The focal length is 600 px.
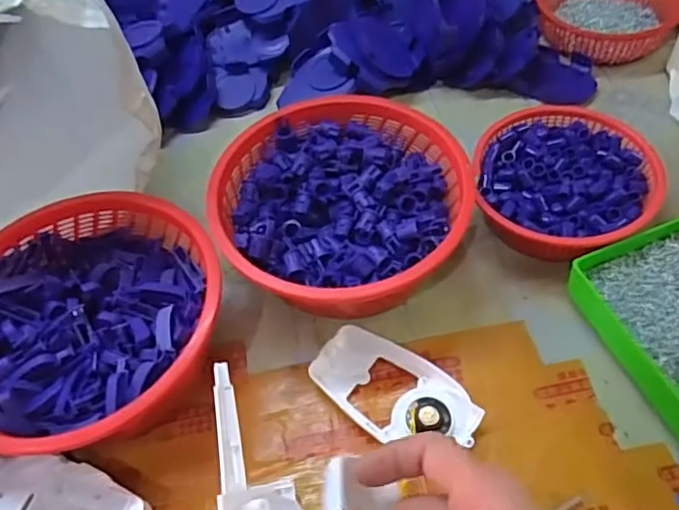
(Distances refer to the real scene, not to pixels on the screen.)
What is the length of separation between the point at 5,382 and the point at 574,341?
36.8cm

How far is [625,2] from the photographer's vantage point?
609mm

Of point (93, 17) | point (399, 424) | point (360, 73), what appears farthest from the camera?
point (360, 73)

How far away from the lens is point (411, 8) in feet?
1.838

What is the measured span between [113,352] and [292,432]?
127mm

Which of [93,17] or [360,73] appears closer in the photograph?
[93,17]

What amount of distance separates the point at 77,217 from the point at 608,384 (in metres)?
0.391

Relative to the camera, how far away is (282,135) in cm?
46.3

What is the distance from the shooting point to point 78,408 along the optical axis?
1.147 feet

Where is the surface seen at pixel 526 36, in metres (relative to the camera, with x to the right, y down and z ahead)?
(0.174, -0.203, 0.555)

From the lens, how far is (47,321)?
1.282 feet

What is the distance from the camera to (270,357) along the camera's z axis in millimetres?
429

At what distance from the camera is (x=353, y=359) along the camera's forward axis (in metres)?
0.415

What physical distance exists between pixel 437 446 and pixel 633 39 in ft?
1.527

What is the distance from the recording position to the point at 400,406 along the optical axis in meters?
0.395

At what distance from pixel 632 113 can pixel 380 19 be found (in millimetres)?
252

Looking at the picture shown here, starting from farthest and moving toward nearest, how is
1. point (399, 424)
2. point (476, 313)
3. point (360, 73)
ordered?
point (360, 73) > point (476, 313) > point (399, 424)

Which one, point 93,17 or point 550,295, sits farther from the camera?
point 550,295

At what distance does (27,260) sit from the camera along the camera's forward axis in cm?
41.8

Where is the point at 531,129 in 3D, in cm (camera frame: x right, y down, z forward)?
(15.4, -10.0, 47.9)

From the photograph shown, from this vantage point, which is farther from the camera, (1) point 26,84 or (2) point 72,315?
(1) point 26,84

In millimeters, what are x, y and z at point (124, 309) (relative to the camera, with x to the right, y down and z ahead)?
(-143, 36, 399)

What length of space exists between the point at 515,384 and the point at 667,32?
393 millimetres
